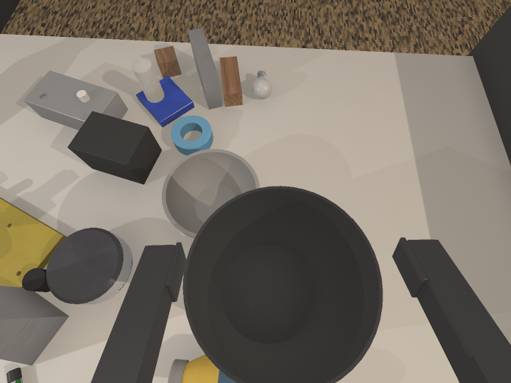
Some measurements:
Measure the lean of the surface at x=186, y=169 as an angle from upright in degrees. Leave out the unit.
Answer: 14
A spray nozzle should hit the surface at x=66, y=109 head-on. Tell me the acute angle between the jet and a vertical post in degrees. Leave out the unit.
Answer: 0
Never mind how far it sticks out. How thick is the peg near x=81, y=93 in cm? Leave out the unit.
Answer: 1.3
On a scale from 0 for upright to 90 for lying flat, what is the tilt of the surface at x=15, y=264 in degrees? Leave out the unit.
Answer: 90
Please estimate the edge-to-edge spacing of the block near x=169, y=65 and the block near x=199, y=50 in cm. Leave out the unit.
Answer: 2.7
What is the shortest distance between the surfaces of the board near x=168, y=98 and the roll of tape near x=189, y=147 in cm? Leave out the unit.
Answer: 1.9
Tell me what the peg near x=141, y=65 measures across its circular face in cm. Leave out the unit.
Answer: 2.8
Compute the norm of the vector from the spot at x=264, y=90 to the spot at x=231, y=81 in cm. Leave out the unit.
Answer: 5.3
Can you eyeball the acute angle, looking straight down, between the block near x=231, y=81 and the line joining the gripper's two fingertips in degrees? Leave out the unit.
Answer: 83
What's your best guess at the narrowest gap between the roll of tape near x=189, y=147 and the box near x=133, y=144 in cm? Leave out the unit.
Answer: 2.0
